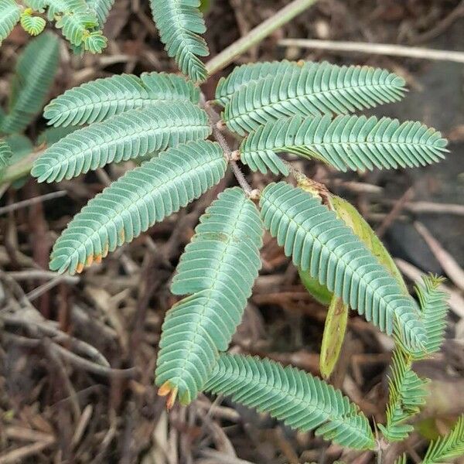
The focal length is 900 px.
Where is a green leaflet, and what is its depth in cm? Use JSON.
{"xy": [209, 292], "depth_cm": 15.6}
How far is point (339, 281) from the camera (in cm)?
16.2
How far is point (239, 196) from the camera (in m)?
0.17
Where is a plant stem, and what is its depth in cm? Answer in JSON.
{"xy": [225, 145], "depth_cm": 18.1}
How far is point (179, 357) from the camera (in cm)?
15.0
